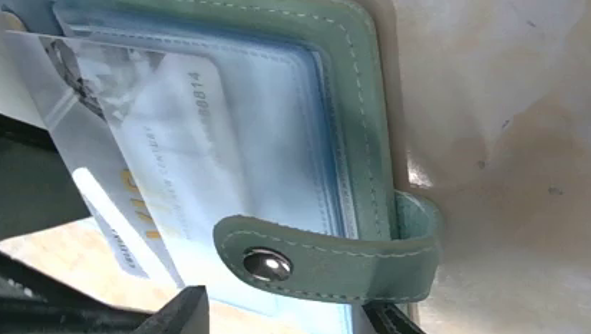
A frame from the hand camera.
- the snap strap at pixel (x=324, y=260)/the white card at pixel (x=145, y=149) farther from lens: the white card
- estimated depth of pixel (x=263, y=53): 10.7 cm
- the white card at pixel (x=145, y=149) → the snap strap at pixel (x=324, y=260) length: 5.2 cm
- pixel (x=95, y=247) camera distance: 25.7 cm
